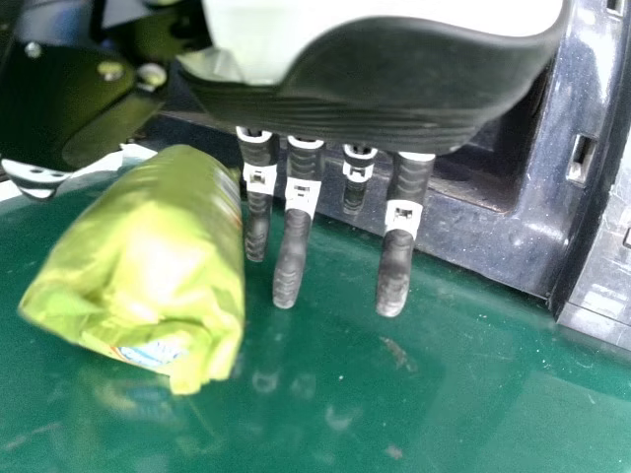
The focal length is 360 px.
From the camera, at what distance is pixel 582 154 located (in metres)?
0.15

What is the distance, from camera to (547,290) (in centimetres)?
17.5

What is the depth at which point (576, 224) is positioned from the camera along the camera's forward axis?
16.2cm

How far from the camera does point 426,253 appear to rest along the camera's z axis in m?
0.20

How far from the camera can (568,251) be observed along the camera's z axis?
16.6 cm
